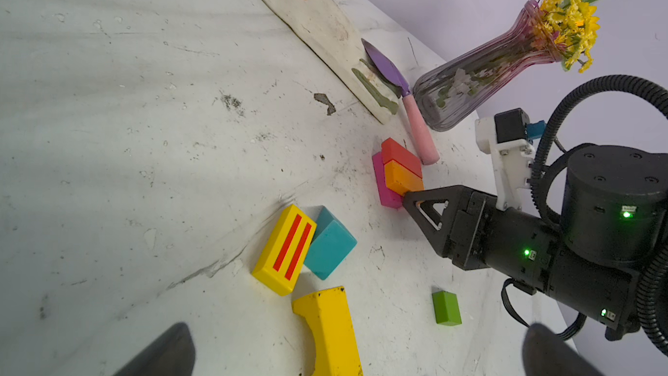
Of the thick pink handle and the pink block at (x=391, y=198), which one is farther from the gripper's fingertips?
The thick pink handle.
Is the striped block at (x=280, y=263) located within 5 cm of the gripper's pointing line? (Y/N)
N.
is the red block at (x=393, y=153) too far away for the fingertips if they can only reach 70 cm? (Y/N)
N.
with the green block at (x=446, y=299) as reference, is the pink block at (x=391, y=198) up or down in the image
Up.
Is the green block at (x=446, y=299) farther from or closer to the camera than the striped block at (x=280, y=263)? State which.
Farther.
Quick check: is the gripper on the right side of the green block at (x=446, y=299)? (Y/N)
N.
